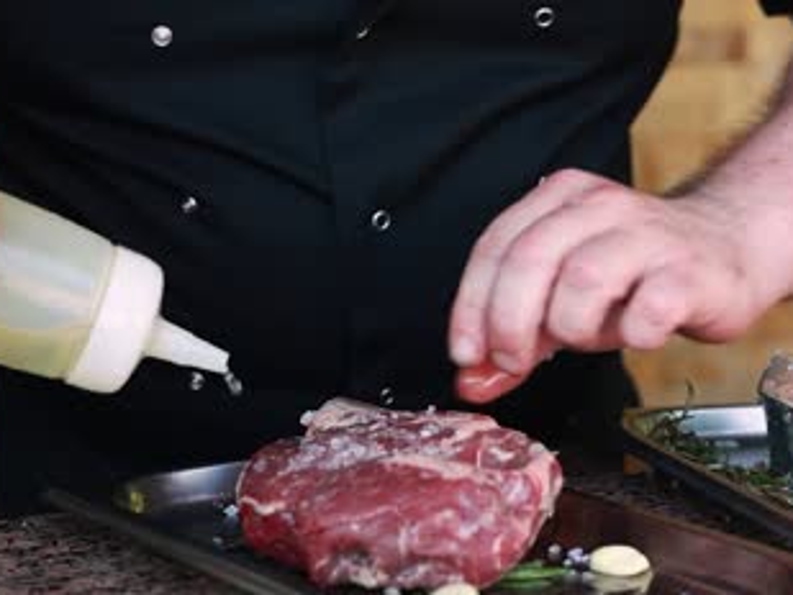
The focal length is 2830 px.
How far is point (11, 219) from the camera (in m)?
1.345
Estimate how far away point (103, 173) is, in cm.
159.5
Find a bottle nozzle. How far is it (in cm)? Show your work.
Position in the image: (186, 350)
Edge pixels: (152, 334), (224, 365)
Size in the image = sqrt((224 - 152)^2 + (365 - 334)^2) = 78 px
Physical size ≈ 3.8 cm
Distance from the camera = focal length * physical size / size in the image = 2830 * 3.8 / 78 = 137.9 cm
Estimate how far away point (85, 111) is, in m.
1.584
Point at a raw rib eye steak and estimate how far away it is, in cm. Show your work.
Position in the image: (399, 496)
Edge pixels: (239, 498), (558, 493)
Size in the image = sqrt((558 - 239)^2 + (498 - 493)^2) = 319 px
Physical size ≈ 14.0 cm
Distance from the camera = focal length * physical size / size in the image = 2830 * 14.0 / 319 = 124.2 cm
